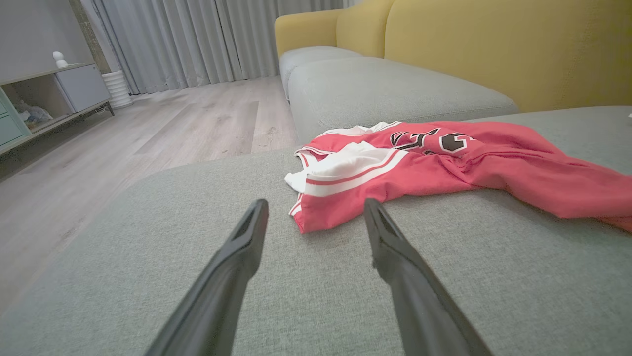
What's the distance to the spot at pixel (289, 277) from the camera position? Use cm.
It's about 18.6cm away.

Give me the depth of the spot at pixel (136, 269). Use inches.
Looks like 8.4in.

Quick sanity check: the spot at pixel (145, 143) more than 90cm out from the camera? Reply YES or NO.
YES

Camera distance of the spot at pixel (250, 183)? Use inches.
Maybe 12.3in.

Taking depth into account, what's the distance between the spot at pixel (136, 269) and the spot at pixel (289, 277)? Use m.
I'd say 0.146m.

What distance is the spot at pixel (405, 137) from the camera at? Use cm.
Around 31.2cm.

